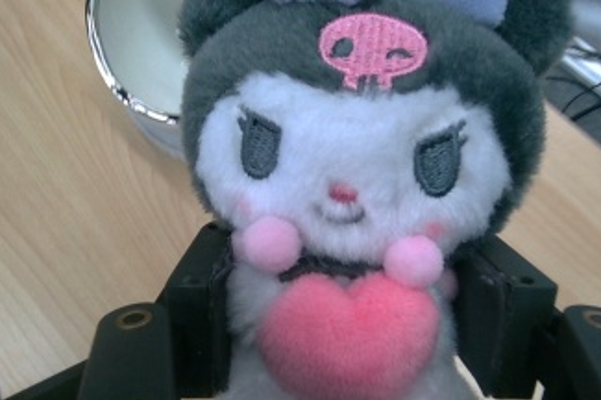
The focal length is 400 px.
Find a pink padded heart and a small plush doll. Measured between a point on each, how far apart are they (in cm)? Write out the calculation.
Pink padded heart: pixel (346, 339), depth ≈ 6.9 cm
Small plush doll: pixel (363, 115), depth ≈ 6.9 cm
Difference in the image plane ≈ 3.8 cm
Depth difference = 6.9 − 6.9 = 0.0 cm
Total distance = √(difference in the image plane² + depth difference²) = √(3.8² + 0.0²) = 3.8 cm
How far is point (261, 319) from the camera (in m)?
0.08
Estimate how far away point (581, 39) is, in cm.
101.1
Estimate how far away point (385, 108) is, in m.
0.07
